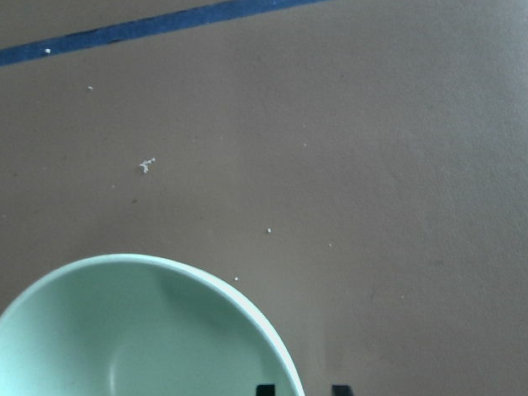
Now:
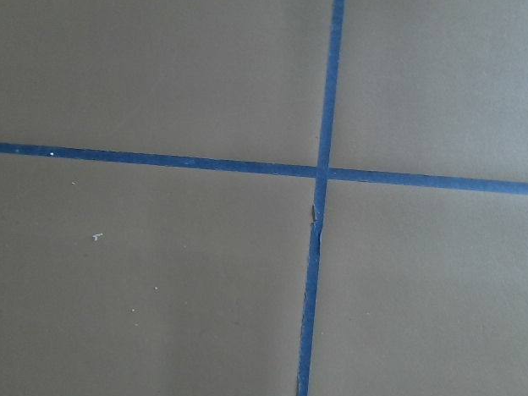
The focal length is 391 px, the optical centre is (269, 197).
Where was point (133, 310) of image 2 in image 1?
[235, 278]
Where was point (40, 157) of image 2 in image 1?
[30, 63]
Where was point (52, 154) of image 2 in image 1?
[48, 52]
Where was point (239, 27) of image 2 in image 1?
out of view
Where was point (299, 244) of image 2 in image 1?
[523, 89]
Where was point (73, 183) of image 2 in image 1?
[90, 88]
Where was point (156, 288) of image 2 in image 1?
[268, 230]
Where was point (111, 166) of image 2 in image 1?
[147, 43]
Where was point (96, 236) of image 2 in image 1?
[144, 165]
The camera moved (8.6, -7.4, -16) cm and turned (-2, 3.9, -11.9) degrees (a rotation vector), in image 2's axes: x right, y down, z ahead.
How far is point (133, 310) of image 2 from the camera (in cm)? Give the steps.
In image 1: (235, 278)
Lens distortion: small
Corrected for the turn = (235, 278) rotated by (2, -3.9, 11.9) degrees = (194, 253)
Disparity in x = 194 − 133 = 61 px
Pixels from centre = 194 − 269 = -75 px
Depth = (focal length × move right − pixels from centre × move ahead) ÷ disparity = (391 × 8.6 − (-75) × (-16)) ÷ 61 = (3362.6 − 1200) ÷ 61 = 2162.6 ÷ 61 = 35.5 cm
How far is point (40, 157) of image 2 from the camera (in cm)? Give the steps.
In image 1: (30, 63)
Lens distortion: small
Corrected for the turn = (30, 63) rotated by (2, -3.9, 11.9) degrees = (25, -11)
Disparity in y = -11 − 157 = -168 px
Pixels from centre = -11 − 197 = -208 px
Depth = (focal length × move down − pixels from centre × move ahead) ÷ disparity = (391 × (-7.4) − (-208) × (-16)) ÷ (-168) = (-2893.4 − 3328) ÷ (-168) = -6221.4 ÷ (-168) = 37.0 cm
